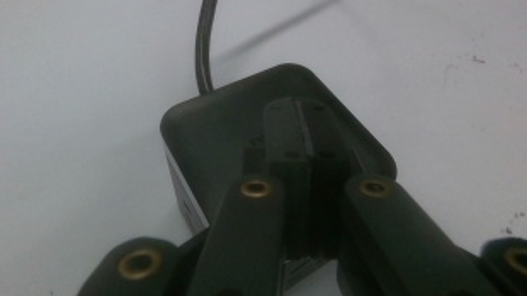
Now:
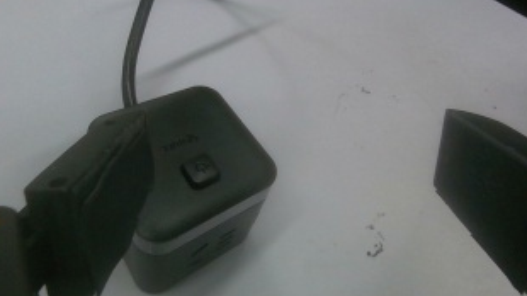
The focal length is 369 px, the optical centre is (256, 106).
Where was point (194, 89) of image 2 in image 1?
[281, 67]
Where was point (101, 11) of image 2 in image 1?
out of view
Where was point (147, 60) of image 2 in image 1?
[220, 41]
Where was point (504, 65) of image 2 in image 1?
out of view
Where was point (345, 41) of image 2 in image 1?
[445, 3]
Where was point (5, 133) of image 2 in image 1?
[82, 127]
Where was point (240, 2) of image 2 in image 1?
out of view
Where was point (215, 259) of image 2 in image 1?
[314, 268]
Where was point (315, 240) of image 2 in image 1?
hidden
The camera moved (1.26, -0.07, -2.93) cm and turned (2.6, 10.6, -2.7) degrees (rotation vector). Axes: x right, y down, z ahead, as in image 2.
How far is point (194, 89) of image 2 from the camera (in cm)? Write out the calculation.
Match in image 1: (281, 67)
Lens distortion: small
With the camera's turn undone = (281, 67) rotated by (-2.6, -10.6, 2.7) degrees = (214, 83)
Shift in x = 214 − 194 = 20 px
Pixels from centre = 214 − 256 = -42 px
Depth = (focal length × move right − pixels from centre × move ahead) / shift = (369 × 1.26 − (-42) × (-2.93)) / 20 = (464.94 − 123.06) / 20 = 341.88 / 20 = 17.1 cm
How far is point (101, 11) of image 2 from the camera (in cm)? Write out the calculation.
Match in image 1: out of view, so can't triangulate
Estimated depth ≈ 27.8 cm
